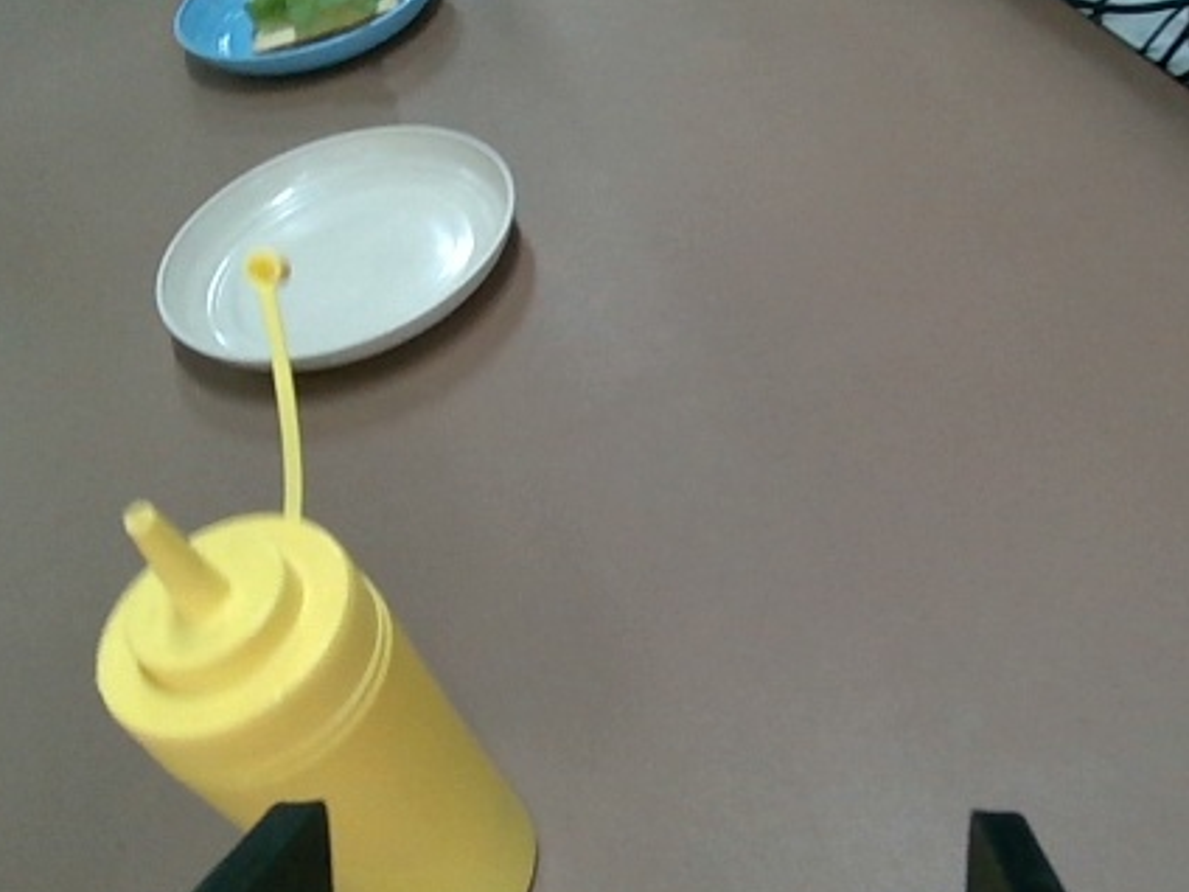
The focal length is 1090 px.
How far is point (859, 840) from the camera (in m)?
0.361
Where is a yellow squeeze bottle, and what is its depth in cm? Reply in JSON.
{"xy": [259, 666], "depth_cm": 23.9}
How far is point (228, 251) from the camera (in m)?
0.622
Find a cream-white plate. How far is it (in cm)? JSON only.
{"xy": [391, 217], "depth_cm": 62.8}
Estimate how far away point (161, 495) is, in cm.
51.3
